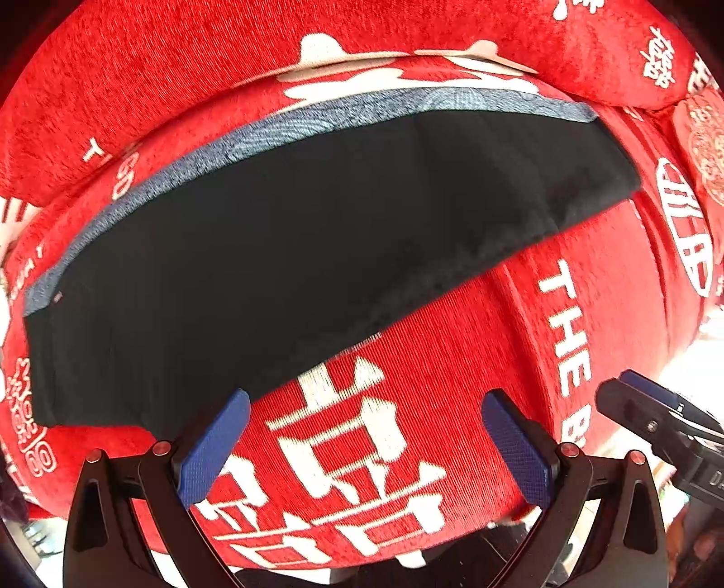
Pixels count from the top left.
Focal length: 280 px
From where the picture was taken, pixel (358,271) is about 170mm away.
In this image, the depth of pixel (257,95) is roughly 202mm.
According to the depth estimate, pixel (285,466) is 158mm from the camera.
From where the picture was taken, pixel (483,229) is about 176mm away.
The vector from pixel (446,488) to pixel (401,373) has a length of 96mm.
